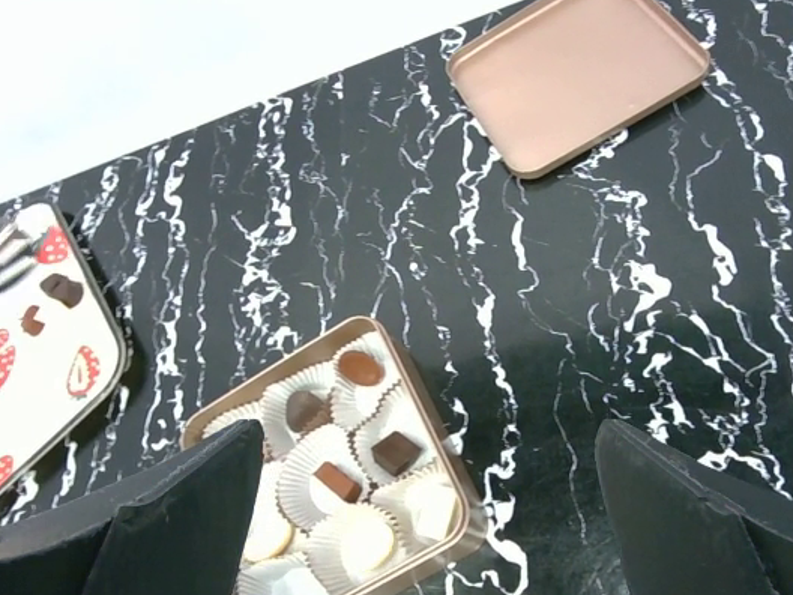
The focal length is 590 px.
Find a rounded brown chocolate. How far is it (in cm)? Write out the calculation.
Location: (356, 364)
Opposite edges: (340, 358), (381, 379)
Size in the image = √((381 - 340)² + (379 - 358)²) = 46 px
Real size ≈ 3.7 cm
Distance from the camera = focal length · real size / size in the image = 590 · 3.7 / 46 = 47.5 cm
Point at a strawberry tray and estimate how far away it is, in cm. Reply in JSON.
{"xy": [35, 352], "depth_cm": 63.9}
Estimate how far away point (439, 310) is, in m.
0.489
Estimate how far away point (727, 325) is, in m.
0.405
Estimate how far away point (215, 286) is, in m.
0.588
